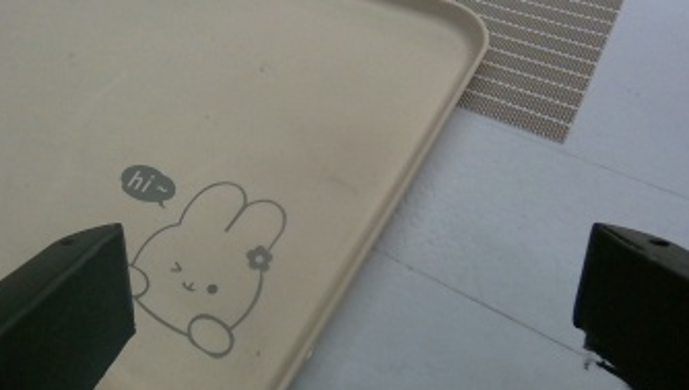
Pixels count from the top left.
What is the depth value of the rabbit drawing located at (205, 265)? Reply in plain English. About 193 mm.
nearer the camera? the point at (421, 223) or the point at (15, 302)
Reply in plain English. Should be the point at (15, 302).
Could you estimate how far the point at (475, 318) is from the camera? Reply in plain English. The point at (475, 318) sits about 183 mm away.
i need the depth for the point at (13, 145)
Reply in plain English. Looks like 232 mm.
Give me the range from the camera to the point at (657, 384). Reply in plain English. I'd say 77 mm.
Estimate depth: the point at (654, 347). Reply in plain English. 78 mm.
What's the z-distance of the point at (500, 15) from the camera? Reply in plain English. 283 mm from the camera.
